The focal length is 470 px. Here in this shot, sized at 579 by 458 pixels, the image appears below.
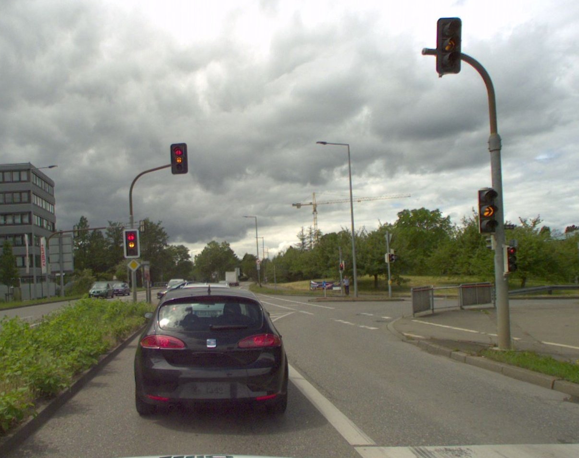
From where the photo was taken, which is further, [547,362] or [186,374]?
[547,362]

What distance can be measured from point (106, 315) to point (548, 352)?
31.6ft

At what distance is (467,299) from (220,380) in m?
18.4

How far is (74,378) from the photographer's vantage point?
5.97 m

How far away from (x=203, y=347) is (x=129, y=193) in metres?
14.7

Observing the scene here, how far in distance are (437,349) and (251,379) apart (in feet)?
20.7

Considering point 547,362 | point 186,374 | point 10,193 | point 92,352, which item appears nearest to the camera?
point 186,374

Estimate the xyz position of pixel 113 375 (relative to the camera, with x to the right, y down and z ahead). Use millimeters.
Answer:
(-2819, 2310, 6878)

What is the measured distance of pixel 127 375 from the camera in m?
6.98

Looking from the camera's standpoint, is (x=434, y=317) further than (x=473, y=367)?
Yes

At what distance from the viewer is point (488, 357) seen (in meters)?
8.63

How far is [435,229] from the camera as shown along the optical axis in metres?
67.4

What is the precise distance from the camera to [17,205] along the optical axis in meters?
66.3

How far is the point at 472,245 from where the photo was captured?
2078 inches

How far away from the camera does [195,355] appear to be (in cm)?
469

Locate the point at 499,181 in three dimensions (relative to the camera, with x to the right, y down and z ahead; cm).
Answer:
(374, -82, 994)

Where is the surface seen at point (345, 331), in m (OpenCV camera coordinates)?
(1.45, 2.93, 13.79)

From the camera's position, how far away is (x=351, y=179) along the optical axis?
33.1 m

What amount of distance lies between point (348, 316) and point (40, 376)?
49.2ft

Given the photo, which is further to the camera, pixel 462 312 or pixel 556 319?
pixel 462 312

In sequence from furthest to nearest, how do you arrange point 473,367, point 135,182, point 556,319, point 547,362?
point 135,182 > point 556,319 > point 473,367 > point 547,362

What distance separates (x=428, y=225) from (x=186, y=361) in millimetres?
65174

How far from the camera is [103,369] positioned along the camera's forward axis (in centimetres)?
733
